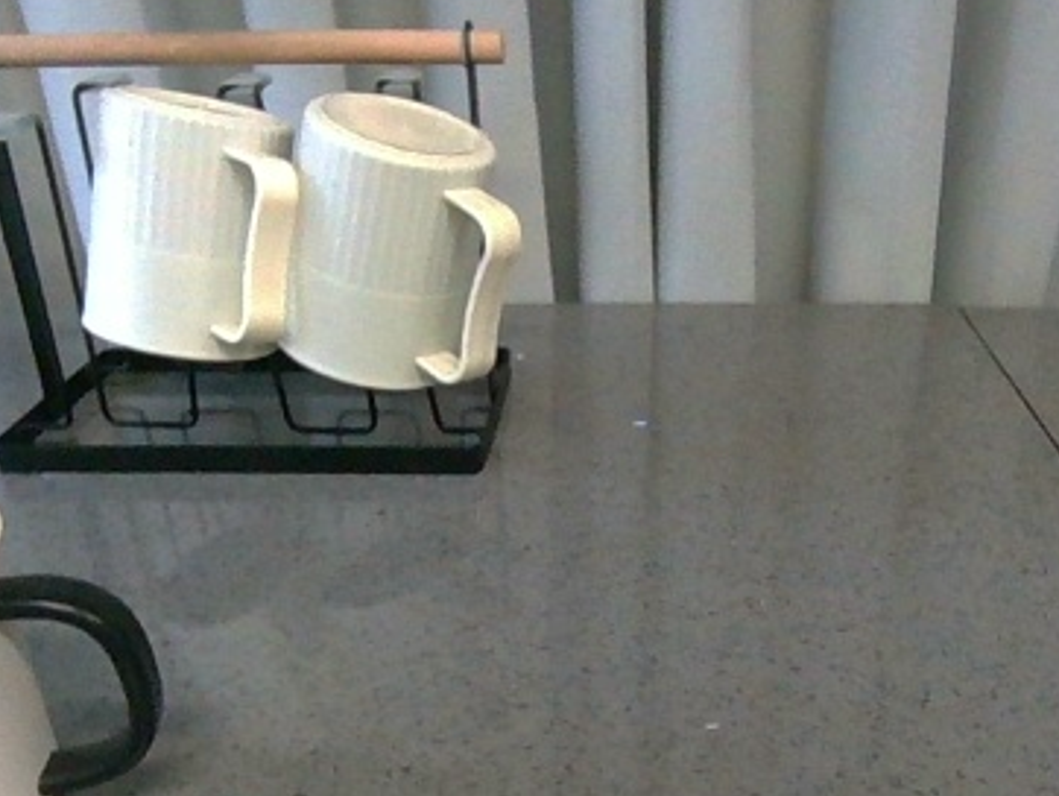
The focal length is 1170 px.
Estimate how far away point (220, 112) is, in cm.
44.9
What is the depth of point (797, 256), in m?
0.725
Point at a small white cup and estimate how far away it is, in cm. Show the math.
Position in the image: (191, 197)
Opposite edges: (176, 359), (202, 96)
Apparent span = sqrt((202 - 176)^2 + (359 - 96)^2) = 264 px
True span ≈ 10.0 cm
Depth = focal length * true span / apparent span = 1170 * 10.0 / 264 = 44.3 cm
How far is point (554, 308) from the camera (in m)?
0.710
